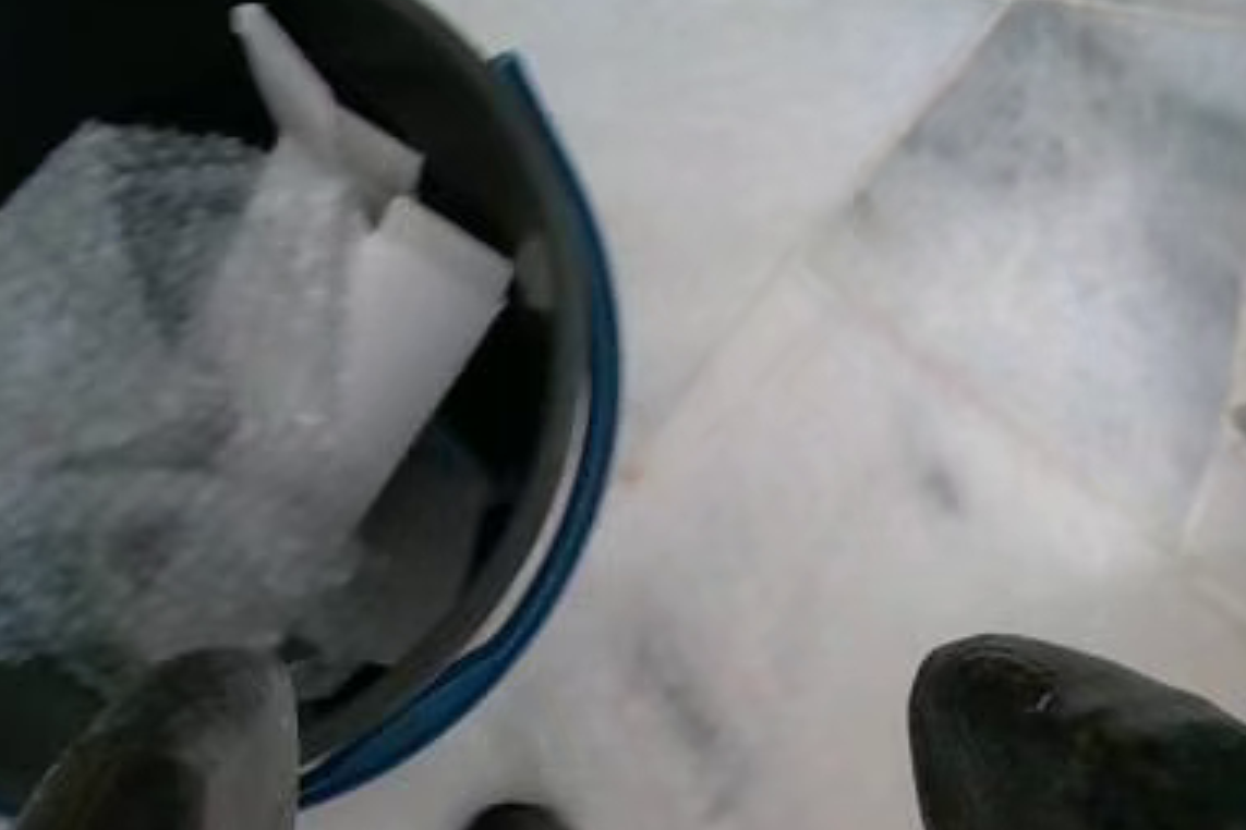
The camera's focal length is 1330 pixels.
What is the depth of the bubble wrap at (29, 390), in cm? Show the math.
True size ≈ 14.9 cm
Edge pixels: (20, 188), (43, 654)
Apparent size = sqrt((43 - 20)^2 + (654 - 188)^2) = 467 px
Depth = focal length * true size / apparent size = 1330 * 14.9 / 467 = 42.4 cm
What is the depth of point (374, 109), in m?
0.427
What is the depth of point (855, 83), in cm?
66.7
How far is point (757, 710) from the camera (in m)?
0.630
